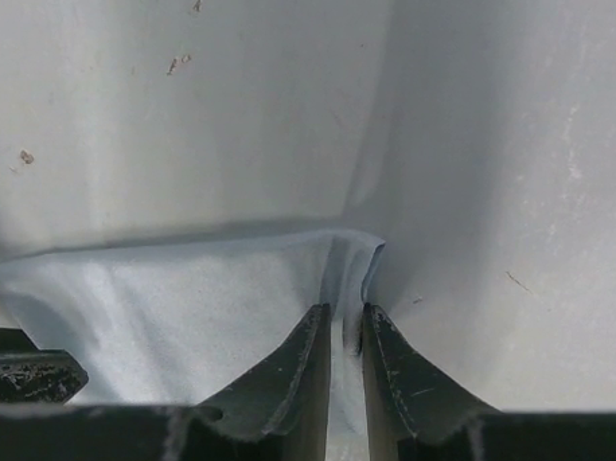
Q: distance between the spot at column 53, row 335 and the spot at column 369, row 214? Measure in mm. About 122 mm.
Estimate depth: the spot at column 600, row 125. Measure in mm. About 112 mm.
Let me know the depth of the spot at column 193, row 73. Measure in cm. 13.4 cm, roughly.
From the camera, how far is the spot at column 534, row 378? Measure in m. It's roughly 0.143 m from the lens.
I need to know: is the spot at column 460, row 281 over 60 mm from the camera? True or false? true
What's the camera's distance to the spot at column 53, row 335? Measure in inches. Estimated at 7.3 in.
